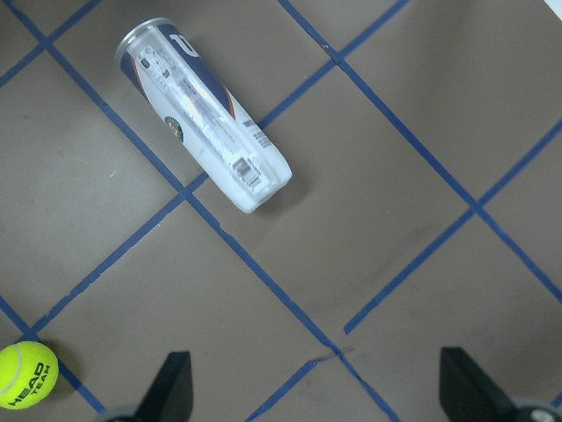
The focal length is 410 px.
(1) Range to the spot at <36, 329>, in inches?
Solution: 18.2 inches
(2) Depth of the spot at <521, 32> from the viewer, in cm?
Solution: 49.1 centimetres
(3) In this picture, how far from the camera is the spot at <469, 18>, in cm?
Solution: 49.0 centimetres
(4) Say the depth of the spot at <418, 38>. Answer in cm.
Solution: 48.7 centimetres
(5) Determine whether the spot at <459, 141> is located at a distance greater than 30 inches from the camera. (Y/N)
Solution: N
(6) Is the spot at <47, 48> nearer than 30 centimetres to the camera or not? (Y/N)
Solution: N
